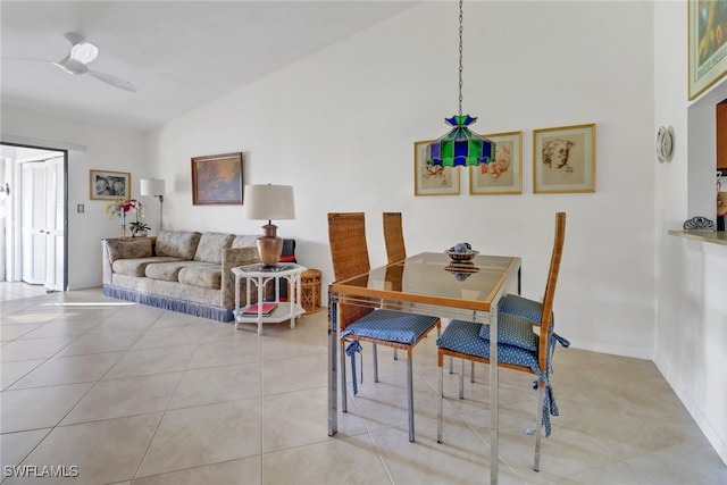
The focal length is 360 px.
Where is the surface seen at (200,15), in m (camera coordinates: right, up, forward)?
(-1.39, 1.94, 3.09)

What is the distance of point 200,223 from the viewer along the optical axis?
5.29 metres

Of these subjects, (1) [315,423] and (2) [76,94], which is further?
(2) [76,94]

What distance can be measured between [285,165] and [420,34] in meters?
2.05

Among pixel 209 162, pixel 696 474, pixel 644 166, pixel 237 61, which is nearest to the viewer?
pixel 696 474

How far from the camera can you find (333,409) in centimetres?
176

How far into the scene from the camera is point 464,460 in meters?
1.59

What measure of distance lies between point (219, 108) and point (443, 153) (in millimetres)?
4028

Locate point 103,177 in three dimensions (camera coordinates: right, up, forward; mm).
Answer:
(-3862, 963, 5375)

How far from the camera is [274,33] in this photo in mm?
3559

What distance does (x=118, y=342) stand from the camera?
3043 mm

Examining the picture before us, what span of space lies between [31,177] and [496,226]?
6657 millimetres

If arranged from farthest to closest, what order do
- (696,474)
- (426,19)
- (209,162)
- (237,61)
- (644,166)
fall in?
1. (209,162)
2. (237,61)
3. (426,19)
4. (644,166)
5. (696,474)

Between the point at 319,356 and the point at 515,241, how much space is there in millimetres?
1901

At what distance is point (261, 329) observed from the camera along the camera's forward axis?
132 inches

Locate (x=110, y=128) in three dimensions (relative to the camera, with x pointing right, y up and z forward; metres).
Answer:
(-3.80, 1.71, 5.43)

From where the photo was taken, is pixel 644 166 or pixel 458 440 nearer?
pixel 458 440

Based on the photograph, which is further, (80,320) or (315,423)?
(80,320)

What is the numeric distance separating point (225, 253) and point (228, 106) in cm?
233

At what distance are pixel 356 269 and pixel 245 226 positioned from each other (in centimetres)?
308

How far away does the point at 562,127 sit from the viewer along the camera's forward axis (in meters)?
2.88

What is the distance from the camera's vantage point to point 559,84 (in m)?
2.89

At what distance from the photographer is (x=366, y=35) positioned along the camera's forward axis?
12.3 feet
